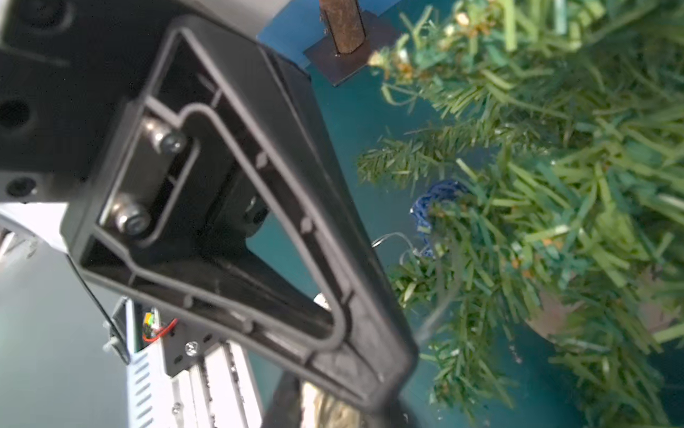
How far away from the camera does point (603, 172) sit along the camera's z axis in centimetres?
10.4

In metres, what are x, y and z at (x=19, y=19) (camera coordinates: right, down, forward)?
(-0.066, -0.037, 0.066)

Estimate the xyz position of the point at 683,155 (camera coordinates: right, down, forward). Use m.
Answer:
(0.085, -0.014, 0.092)

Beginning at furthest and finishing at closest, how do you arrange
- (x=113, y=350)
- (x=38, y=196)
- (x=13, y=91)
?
(x=113, y=350) > (x=38, y=196) > (x=13, y=91)

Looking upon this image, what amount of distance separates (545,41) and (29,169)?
12.8 centimetres

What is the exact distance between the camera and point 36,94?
76mm

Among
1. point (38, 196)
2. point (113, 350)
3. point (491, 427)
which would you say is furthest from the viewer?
point (113, 350)

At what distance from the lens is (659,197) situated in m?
0.10

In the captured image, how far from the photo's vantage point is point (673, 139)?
9.7 cm

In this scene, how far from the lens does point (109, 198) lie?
9.3 cm

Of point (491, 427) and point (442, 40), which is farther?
point (491, 427)

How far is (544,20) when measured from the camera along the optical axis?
0.249 feet

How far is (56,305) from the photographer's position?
502mm

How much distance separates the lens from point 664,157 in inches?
3.75

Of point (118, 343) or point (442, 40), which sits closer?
point (442, 40)

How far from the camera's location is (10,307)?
53.4 cm

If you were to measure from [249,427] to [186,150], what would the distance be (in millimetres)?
308

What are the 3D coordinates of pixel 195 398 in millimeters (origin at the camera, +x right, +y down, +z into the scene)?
(-146, 168, 359)

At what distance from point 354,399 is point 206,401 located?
33.2cm

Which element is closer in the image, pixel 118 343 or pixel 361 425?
pixel 361 425

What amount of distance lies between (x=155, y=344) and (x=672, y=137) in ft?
1.51

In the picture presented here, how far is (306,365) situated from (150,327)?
0.41 meters
